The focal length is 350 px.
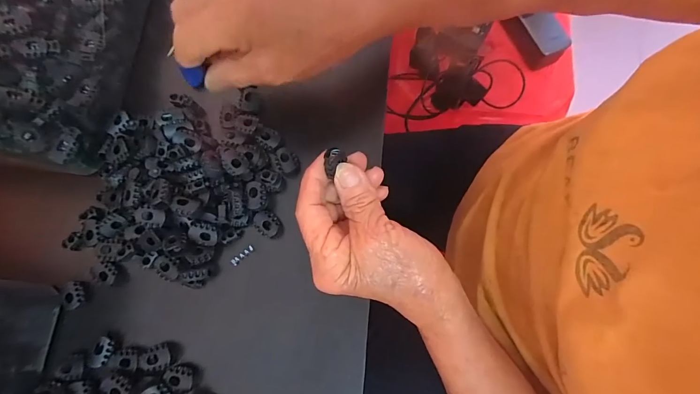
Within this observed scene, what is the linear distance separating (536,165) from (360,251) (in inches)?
7.46

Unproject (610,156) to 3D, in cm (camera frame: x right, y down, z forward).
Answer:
(16.0, -2.5, 21.4)

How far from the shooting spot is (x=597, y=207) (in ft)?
0.718

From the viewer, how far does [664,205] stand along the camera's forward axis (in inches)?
7.34

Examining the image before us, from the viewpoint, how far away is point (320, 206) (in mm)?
216

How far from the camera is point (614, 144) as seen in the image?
0.213 m

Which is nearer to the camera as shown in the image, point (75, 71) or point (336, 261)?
point (336, 261)

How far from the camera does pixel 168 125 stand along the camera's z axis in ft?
0.917

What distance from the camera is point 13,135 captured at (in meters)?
0.245

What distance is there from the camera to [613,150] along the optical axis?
213 mm

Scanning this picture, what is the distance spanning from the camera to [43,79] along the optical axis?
259mm

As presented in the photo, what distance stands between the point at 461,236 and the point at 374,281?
17.0cm

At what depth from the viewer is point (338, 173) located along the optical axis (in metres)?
0.222

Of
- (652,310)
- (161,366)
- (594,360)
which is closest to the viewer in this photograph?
(652,310)

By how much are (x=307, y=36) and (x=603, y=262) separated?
0.223 meters

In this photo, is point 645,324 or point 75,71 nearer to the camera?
point 645,324

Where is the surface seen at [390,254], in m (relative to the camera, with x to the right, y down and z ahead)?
(0.023, 0.033, 0.201)

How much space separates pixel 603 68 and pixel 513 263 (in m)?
0.473

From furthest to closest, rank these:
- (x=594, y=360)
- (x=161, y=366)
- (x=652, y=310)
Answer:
(x=161, y=366), (x=594, y=360), (x=652, y=310)

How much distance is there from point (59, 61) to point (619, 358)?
1.389ft

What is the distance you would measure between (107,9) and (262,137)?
0.528 feet

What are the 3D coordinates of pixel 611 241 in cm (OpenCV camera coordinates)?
(15.8, 2.7, 21.0)
